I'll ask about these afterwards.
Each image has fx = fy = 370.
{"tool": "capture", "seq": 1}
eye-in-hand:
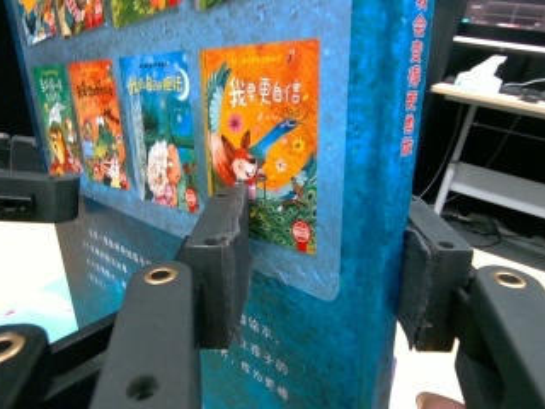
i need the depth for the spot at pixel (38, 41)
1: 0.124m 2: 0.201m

2

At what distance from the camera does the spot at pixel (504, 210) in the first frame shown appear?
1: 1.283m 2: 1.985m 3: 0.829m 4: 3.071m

2

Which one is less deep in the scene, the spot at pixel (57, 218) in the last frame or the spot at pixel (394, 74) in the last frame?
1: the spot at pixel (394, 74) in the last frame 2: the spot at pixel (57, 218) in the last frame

1

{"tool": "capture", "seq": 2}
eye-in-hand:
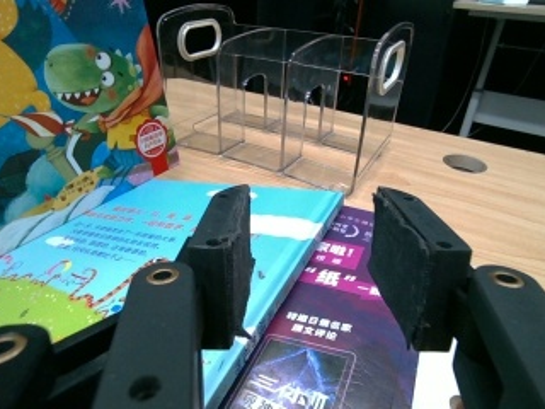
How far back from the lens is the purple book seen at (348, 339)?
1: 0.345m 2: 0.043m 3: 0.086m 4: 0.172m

4

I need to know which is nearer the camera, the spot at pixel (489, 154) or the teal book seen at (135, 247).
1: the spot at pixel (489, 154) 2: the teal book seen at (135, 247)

2

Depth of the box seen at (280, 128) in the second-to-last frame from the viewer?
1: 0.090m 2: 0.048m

1

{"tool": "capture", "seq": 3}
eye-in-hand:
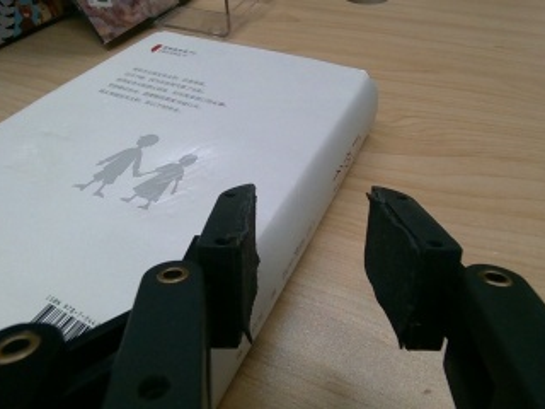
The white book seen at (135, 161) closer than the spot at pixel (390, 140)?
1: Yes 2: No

1

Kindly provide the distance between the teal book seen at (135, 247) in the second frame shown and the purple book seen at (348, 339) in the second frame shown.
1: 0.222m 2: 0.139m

2

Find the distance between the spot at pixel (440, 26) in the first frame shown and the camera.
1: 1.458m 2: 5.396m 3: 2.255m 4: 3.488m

1

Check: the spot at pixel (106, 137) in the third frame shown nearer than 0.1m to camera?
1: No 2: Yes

1

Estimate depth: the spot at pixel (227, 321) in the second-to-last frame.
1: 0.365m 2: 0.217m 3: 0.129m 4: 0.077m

4

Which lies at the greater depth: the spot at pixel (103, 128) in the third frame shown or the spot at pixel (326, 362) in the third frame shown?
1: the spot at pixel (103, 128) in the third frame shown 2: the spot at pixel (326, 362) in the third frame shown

1

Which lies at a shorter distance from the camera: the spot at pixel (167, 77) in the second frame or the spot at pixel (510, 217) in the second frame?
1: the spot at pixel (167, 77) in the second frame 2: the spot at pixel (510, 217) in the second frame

2

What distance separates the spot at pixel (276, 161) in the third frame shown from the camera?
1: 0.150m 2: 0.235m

1

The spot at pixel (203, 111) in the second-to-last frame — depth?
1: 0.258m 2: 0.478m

2

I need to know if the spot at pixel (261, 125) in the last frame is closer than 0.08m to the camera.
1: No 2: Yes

1

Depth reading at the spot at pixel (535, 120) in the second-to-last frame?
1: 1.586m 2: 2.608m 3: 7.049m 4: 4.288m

1

